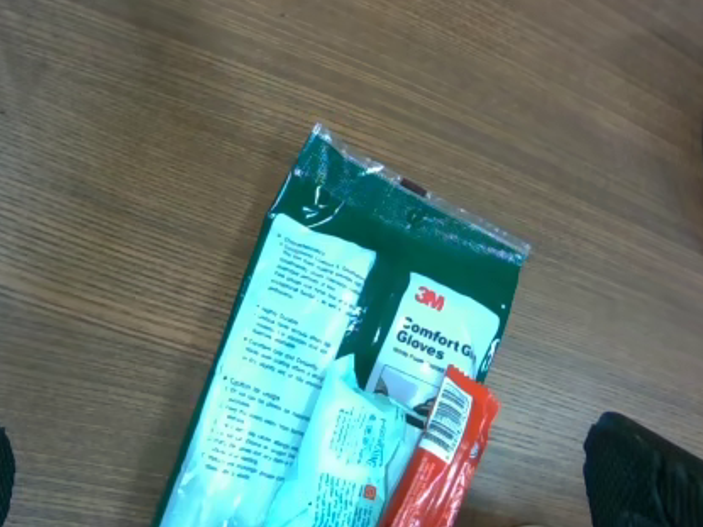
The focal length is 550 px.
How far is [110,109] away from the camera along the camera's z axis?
0.236 m

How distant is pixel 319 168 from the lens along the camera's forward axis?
0.852ft

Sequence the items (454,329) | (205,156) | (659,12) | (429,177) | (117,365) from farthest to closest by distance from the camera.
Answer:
(659,12) → (429,177) → (454,329) → (205,156) → (117,365)

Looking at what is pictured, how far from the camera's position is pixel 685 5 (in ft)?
1.331

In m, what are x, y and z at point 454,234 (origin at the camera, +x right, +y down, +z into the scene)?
(0.052, -0.015, 0.287)

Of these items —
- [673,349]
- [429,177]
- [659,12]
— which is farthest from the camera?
[659,12]

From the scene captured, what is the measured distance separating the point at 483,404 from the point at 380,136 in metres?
0.142

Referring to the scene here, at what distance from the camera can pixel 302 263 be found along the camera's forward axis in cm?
25.0

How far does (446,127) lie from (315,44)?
8.5 cm

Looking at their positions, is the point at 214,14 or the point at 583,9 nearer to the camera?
the point at 214,14

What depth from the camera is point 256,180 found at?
10.25 inches

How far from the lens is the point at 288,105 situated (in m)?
0.272

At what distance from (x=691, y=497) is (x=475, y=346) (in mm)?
211

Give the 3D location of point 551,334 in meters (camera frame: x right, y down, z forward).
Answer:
(0.111, 0.040, 0.321)

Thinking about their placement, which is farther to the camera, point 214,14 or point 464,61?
point 464,61

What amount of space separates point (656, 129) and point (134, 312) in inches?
13.62

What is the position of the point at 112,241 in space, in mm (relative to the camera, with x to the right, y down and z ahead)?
(-104, -10, 230)

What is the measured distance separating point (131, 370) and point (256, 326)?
0.185 ft

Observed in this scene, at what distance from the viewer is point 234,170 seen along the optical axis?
0.257m

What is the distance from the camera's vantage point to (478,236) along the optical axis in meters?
0.295

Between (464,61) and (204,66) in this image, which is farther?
(464,61)

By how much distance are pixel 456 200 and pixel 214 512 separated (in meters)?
0.196

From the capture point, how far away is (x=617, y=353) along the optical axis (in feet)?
1.117
